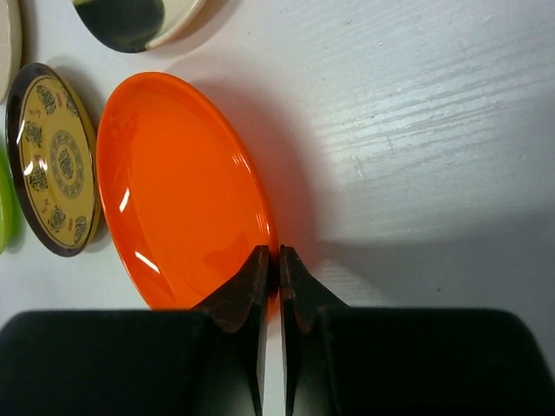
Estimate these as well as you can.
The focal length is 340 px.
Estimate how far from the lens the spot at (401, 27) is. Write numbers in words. twelve centimetres
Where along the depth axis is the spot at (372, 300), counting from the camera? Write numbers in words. fourteen centimetres
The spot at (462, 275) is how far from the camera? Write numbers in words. twelve centimetres
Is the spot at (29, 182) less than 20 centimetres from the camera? no
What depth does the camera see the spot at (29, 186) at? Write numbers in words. thirty-one centimetres
